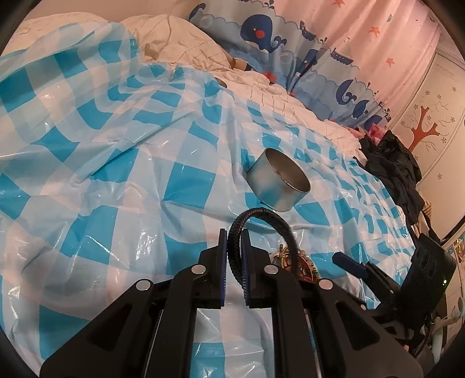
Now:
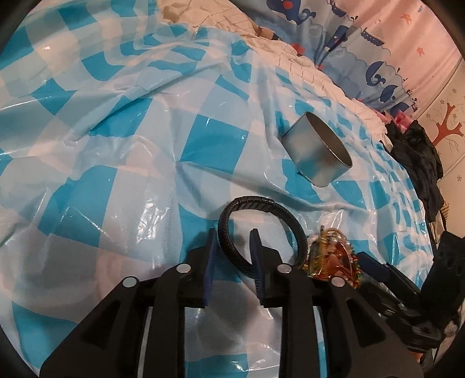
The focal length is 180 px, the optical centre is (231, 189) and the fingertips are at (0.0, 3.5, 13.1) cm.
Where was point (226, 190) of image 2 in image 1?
[200, 221]
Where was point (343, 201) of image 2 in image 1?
[303, 222]
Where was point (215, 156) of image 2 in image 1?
[190, 195]
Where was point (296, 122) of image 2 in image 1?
[258, 158]
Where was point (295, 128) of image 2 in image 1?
[257, 163]
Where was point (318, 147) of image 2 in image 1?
[275, 180]
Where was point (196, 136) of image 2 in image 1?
[175, 180]
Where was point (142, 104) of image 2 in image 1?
[131, 154]
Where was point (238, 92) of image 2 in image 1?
[208, 138]
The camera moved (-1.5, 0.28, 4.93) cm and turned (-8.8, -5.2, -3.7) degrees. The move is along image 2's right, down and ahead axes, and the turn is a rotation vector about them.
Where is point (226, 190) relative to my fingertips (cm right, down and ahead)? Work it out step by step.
Same point in image 1: (200, 221)
Lens distortion: too large to triangulate
Estimated depth ~ 16.0 cm
Right of the camera = (x - centre x) * depth / focal length = (226 - 231) * 16.0 / 180 = -0.4 cm
Down from the camera = (y - centre y) * depth / focal length = (190 - 189) * 16.0 / 180 = 0.1 cm
From the fingertips = (right, down, depth) - fingertips = (-0.4, 0.1, 16.0) - (0.0, 3.5, 13.1) = (-0.4, -3.4, 2.9) cm
Between the fingers? no
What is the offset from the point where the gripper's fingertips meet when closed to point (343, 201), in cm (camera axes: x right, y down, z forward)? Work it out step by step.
Same point in image 1: (303, 222)
Lens distortion: too large to triangulate
Estimated depth ~ 20.6 cm
Right of the camera ~ 15.0 cm
Down from the camera ~ 1.6 cm
From the fingertips = (right, down, depth) - fingertips = (15.0, 1.6, 20.6) - (0.0, 3.5, 13.1) = (15.0, -1.9, 7.5) cm
Between the fingers? no
